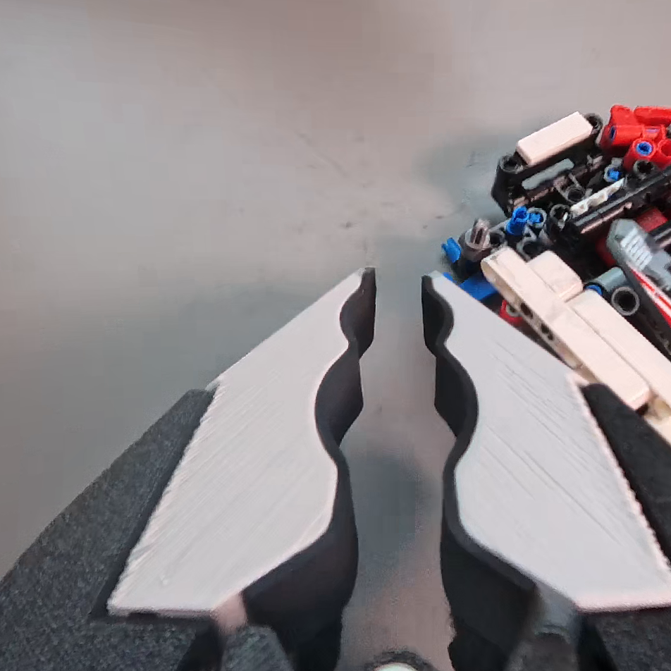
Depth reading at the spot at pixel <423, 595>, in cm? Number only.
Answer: 15
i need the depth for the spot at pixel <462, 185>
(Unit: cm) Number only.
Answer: 20
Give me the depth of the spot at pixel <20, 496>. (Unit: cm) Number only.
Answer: 17
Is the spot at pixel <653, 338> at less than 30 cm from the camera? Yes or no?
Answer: Yes
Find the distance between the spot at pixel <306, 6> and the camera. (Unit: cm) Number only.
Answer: 23
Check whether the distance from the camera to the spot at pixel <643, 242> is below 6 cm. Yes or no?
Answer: No
